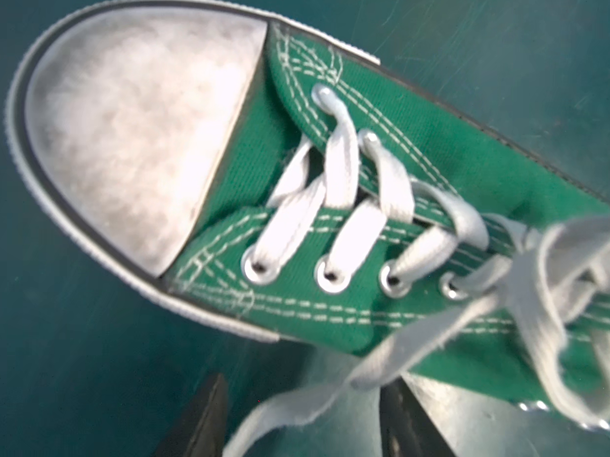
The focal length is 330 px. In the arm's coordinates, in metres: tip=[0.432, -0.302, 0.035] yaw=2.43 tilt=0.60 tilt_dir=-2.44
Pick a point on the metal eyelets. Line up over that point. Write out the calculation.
Metal eyelets: at (330, 278)
Going straight down, the gripper lands at: (290, 347)
Error right in the image ≈ 0.007 m
Error up in the image ≈ 0.027 m
Image right, in the arm's axes = (cos(yaw), sin(yaw)) = (cos(2.43), sin(2.43)) = (-0.757, 0.653)
Image up, in the arm's axes = (-sin(yaw), cos(yaw)) = (-0.653, -0.757)
Move = error right × image right + error up × image up = 0.007 × (-0.757, 0.653) + 0.027 × (-0.653, -0.757) = (-0.023, -0.016) m
Goal = tip + move = (0.432, -0.302) + (-0.023, -0.016) = (0.409, -0.318) m
Length of the move = √((-0.023)² + (-0.016)²) = 0.028 m
Lined up before the move (within 0.02 m)? 0.028 ≥ 0.02, so no
